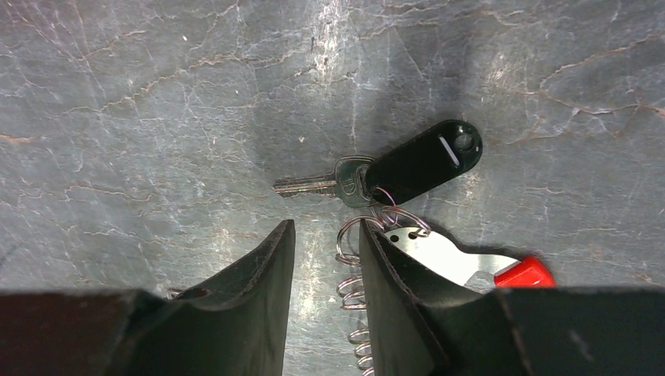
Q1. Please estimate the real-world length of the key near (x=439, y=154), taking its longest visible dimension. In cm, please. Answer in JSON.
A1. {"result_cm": 5.0}

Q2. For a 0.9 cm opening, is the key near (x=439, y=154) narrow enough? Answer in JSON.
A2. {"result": false}

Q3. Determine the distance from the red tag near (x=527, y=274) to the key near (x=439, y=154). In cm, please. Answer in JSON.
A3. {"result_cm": 6.6}

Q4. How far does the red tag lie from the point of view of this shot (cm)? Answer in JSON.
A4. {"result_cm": 14.2}

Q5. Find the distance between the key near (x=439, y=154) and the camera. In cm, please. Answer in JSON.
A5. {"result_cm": 12.9}

